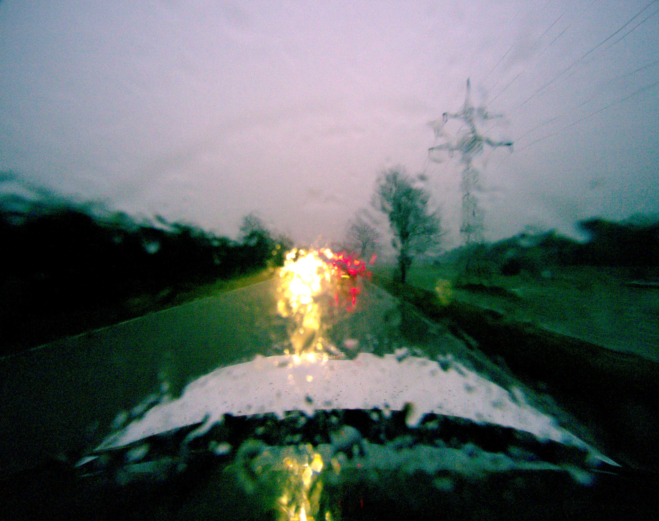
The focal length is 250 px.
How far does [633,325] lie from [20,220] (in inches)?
1360

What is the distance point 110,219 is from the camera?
16.0 m

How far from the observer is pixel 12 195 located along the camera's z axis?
920 centimetres

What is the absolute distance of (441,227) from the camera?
894 inches

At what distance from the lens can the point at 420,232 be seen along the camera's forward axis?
77.3 ft

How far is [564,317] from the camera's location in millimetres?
19789

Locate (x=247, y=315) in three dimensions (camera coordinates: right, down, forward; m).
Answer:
(-2.47, 1.58, 7.02)

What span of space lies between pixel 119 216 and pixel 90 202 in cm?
215

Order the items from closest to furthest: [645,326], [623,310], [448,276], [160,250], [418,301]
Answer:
[448,276], [418,301], [160,250], [645,326], [623,310]

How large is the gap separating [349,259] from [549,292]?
33656 millimetres

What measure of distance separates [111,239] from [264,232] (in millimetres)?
29535

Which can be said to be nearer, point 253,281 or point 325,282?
point 325,282

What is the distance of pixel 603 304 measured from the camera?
2495cm

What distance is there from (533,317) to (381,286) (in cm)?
1477

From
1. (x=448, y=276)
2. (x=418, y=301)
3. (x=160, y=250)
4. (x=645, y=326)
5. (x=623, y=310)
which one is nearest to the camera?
(x=448, y=276)

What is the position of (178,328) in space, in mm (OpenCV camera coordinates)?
(-3603, 1595, 5713)

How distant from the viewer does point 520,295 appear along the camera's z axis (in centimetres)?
3209

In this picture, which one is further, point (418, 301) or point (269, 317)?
point (418, 301)

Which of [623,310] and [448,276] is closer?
[448,276]

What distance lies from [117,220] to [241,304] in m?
14.7

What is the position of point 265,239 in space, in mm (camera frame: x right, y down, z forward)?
(-11245, -3224, 40371)

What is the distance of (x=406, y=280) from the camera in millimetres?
24779

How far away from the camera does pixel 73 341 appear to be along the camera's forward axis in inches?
196
